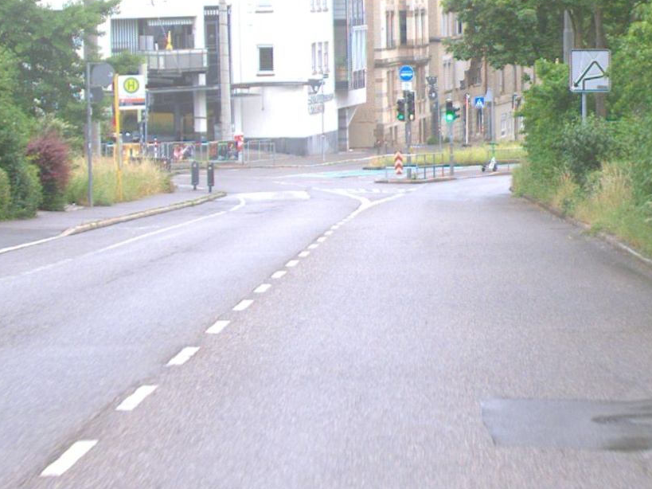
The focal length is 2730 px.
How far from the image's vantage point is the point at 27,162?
5454cm

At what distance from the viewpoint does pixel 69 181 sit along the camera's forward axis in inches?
2438

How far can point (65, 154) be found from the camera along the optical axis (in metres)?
61.8

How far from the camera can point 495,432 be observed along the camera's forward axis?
559 inches

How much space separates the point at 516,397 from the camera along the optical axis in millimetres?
15839

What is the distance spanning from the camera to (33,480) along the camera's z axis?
12.2 meters

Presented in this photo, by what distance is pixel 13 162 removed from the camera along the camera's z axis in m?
52.4
